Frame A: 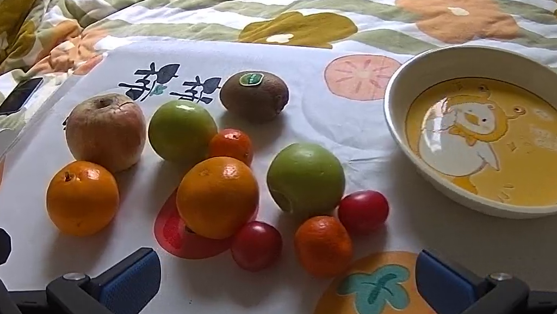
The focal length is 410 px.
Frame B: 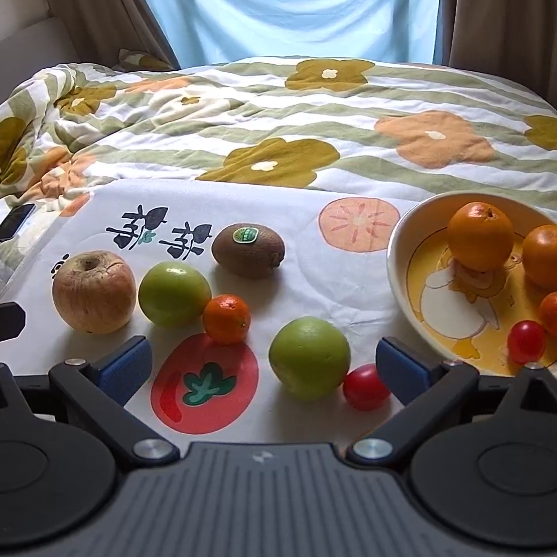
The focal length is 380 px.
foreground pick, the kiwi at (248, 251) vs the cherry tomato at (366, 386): cherry tomato
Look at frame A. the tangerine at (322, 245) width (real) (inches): 1.4
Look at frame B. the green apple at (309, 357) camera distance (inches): 8.6
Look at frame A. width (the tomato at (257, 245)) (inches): 1.3
